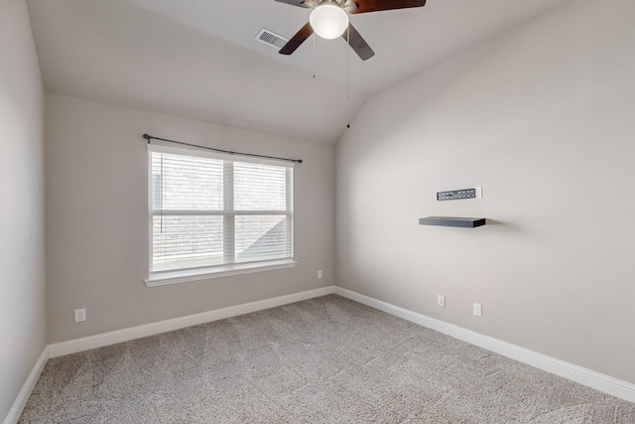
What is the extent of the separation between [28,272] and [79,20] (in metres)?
1.90

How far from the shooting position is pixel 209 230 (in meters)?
3.40

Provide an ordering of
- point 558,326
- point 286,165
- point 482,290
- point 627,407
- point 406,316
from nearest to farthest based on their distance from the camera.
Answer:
point 627,407 → point 558,326 → point 482,290 → point 406,316 → point 286,165

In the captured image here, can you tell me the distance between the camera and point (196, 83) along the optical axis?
2.84 m

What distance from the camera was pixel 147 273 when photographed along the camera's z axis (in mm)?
2945

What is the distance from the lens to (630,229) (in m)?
1.86

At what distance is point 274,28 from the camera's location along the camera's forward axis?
7.82 feet

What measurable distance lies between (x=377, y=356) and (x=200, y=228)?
7.75 ft

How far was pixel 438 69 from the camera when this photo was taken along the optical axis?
295 cm

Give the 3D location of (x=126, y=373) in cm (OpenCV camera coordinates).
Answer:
(-152, 128, 223)

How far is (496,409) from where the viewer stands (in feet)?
5.91

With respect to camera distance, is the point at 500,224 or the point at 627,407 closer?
the point at 627,407

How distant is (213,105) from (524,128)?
9.93 feet

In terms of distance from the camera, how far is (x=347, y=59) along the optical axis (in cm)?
288

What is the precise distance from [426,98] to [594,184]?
1.69m

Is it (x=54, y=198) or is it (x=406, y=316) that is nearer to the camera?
(x=54, y=198)

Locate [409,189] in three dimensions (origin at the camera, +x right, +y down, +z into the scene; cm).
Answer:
(106, -26, 325)

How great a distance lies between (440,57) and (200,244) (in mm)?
3313

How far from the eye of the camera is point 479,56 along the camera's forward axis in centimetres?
262

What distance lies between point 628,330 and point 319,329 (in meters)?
2.43

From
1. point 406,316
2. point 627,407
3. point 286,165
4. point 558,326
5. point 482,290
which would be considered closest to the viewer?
point 627,407

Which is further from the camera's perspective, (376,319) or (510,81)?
(376,319)

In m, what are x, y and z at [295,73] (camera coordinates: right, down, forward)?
(-0.24, -1.51, 3.07)
